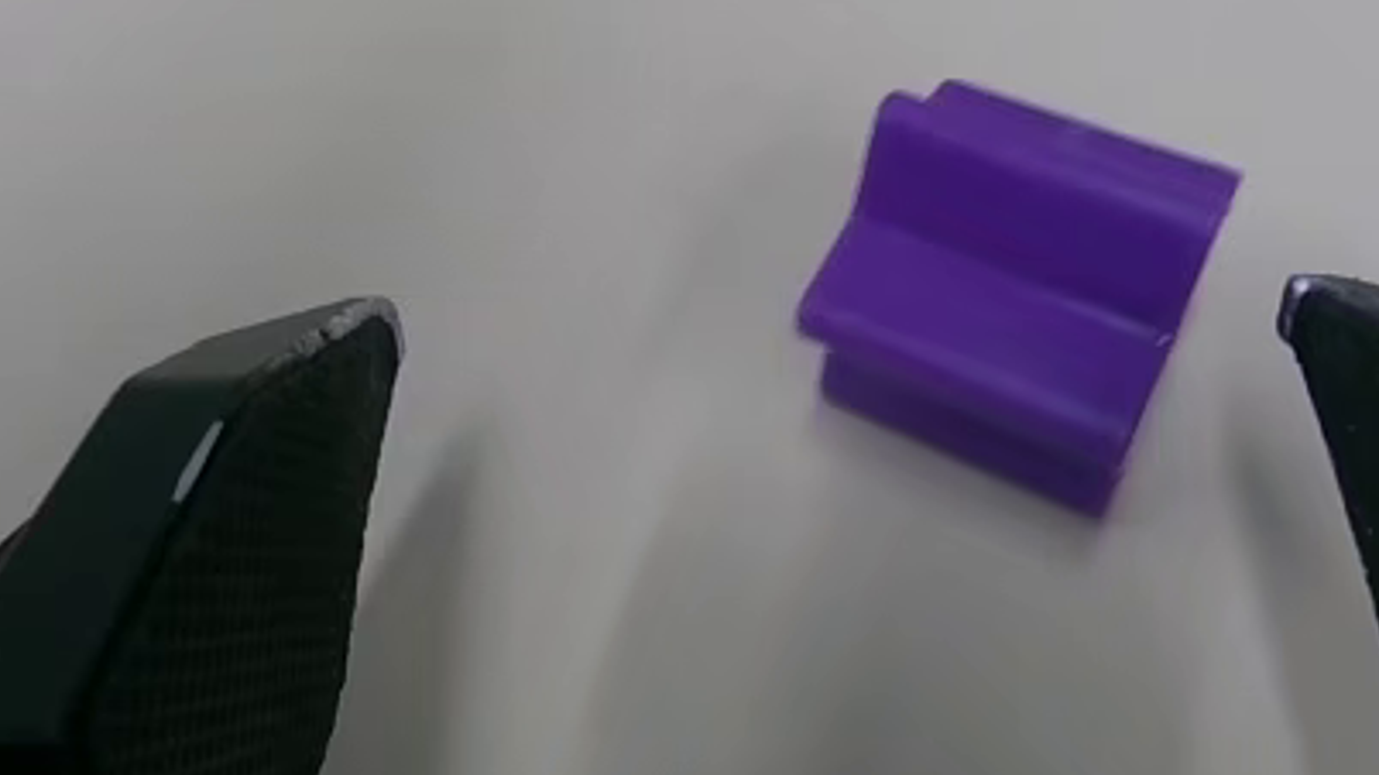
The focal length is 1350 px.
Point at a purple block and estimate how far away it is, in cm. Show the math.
Position in the image: (999, 296)
Opposite edges: (937, 448), (1070, 120)
Apparent size = √((1070 − 937)² + (448 − 120)²) = 354 px
True size ≈ 3.2 cm
Distance = focal length × true size / apparent size = 1350 × 3.2 / 354 = 12.2 cm
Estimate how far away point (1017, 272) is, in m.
0.117
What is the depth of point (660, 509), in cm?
12.3
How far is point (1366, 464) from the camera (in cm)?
9.2
